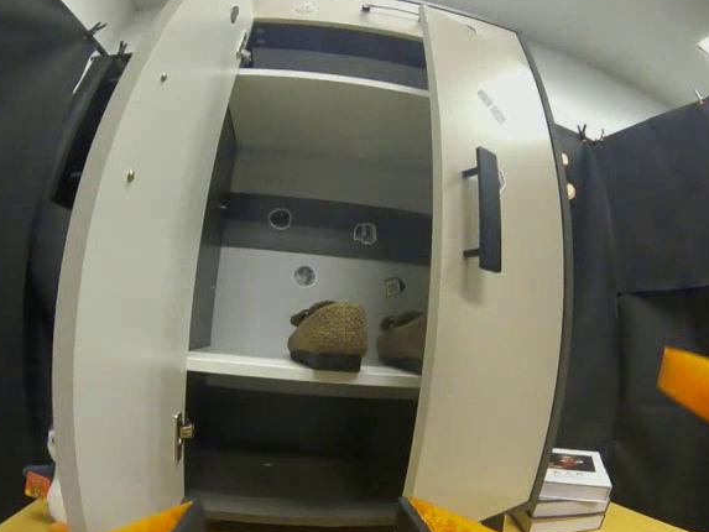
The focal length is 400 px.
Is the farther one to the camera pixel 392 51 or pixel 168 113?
pixel 392 51

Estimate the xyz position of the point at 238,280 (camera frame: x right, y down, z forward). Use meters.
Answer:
(-0.202, 0.025, 0.669)

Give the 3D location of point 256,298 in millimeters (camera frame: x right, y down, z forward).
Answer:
(-170, 62, 672)

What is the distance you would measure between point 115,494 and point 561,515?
67.8 cm

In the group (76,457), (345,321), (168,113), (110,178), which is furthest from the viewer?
(345,321)

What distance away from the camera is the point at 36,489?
33.8 centimetres

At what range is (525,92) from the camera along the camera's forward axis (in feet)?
1.872

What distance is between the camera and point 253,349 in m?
0.662

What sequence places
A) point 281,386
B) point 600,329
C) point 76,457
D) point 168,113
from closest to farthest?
point 76,457 → point 168,113 → point 281,386 → point 600,329

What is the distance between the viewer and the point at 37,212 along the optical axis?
0.703m

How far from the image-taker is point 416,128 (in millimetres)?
587

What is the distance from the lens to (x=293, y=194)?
0.703 metres

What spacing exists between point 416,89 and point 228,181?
344 mm

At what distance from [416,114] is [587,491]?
2.429 feet

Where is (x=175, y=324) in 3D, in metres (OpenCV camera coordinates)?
(-0.175, 0.061, 0.355)

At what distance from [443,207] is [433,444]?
29.4 cm

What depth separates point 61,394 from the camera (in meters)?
0.148

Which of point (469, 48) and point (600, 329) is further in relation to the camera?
point (600, 329)

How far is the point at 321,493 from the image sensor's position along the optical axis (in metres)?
0.472

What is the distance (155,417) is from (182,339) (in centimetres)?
11.2

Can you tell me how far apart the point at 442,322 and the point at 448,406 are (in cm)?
10.5

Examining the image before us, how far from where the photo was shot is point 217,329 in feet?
2.143
